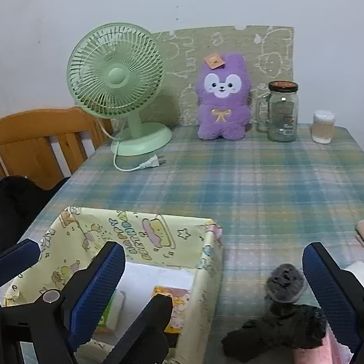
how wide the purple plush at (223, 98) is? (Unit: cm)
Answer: 12.7 centimeters
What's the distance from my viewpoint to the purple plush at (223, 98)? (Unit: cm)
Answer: 56.3 centimeters
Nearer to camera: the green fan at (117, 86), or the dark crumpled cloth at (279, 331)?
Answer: The dark crumpled cloth
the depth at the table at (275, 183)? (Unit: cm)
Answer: 45.1 centimeters
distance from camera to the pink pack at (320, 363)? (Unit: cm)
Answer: 17.7 centimeters
